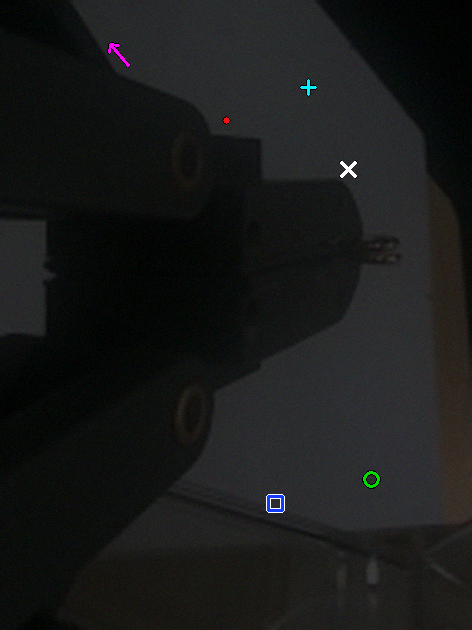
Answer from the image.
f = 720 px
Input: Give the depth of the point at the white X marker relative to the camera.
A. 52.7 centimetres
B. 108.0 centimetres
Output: A
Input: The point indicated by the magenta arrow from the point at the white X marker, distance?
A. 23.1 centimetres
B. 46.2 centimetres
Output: A
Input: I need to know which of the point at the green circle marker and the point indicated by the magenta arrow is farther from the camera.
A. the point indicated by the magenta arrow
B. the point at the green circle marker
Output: B
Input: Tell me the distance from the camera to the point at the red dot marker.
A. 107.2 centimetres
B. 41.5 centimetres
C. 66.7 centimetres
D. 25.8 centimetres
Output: B
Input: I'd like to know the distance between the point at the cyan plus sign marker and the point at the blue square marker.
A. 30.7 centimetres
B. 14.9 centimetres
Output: A
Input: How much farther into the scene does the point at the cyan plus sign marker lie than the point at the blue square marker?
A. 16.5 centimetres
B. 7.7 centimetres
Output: A
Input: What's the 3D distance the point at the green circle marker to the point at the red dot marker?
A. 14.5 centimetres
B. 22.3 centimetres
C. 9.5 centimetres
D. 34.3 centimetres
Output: B
